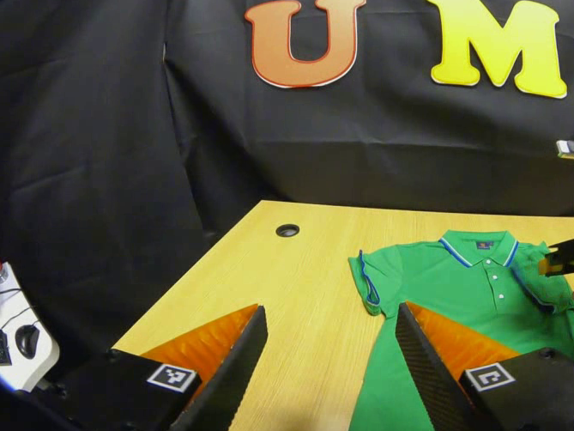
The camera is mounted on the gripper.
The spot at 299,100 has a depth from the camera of 23 inches.
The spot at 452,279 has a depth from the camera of 15 inches.
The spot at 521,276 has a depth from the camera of 13 inches.
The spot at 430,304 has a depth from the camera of 14 inches.
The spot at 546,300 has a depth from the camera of 10 inches.
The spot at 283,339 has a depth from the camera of 14 inches.
